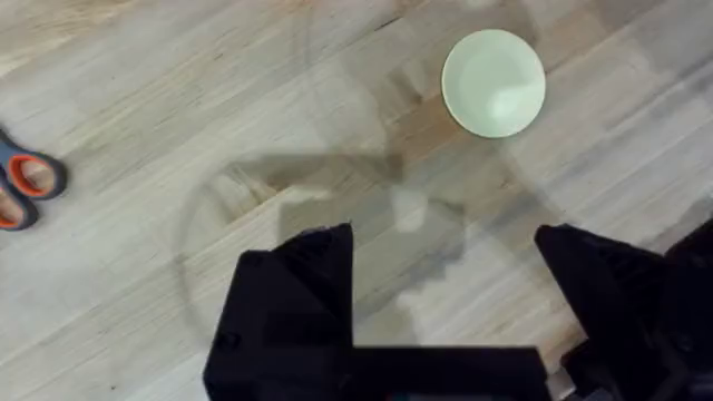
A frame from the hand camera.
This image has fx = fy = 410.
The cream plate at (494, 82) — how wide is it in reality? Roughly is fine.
5 inches.
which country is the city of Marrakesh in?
Morocco
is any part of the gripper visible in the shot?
Yes, its dark jaws
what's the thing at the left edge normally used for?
It's a pair of scissors, used for cutting things like paper or tape.
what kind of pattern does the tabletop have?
Wood grain in diagonal planks
